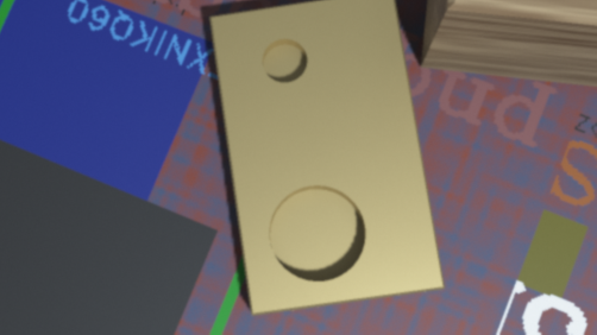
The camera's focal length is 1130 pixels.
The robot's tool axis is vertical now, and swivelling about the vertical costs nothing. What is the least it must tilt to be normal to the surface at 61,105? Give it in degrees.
About 0°.
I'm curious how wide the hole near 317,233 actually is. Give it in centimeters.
About 2.5 cm.
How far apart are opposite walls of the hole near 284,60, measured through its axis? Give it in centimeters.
About 1.2 cm.
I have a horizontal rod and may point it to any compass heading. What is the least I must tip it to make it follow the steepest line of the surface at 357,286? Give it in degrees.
About 0°.
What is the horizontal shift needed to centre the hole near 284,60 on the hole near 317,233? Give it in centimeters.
About 4.6 cm.
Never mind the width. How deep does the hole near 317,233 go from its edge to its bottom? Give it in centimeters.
About 0.8 cm.
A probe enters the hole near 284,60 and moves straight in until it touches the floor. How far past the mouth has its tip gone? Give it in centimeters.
About 0.6 cm.
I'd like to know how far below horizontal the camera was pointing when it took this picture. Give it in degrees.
About 82°.
